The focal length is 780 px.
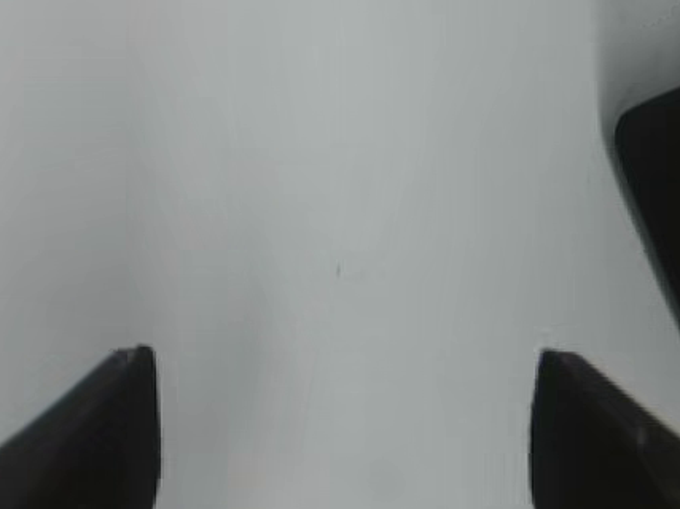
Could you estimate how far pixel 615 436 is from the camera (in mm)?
92

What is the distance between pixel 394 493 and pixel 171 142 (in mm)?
146

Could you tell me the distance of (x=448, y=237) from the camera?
0.288 meters

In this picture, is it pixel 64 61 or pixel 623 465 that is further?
pixel 64 61

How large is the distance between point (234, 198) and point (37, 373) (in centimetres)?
8.9

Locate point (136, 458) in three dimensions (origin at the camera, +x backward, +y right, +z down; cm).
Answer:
(-10.9, -2.8, 2.8)

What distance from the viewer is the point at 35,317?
26.9 centimetres

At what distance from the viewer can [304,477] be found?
271mm

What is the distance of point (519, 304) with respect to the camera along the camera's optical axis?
287mm

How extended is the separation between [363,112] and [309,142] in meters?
0.024

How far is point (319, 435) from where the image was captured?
0.896ft

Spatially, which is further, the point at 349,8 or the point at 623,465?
the point at 349,8

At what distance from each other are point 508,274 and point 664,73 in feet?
0.352

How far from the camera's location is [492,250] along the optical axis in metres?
0.289

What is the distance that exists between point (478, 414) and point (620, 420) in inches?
7.37

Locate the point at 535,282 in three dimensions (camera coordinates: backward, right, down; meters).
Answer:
(-0.288, 0.072, 0.010)

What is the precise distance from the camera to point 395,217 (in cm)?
28.7

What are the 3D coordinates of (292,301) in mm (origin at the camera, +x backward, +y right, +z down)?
(-279, -17, 17)

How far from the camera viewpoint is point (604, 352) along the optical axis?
28.7cm

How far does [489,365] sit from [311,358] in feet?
0.209
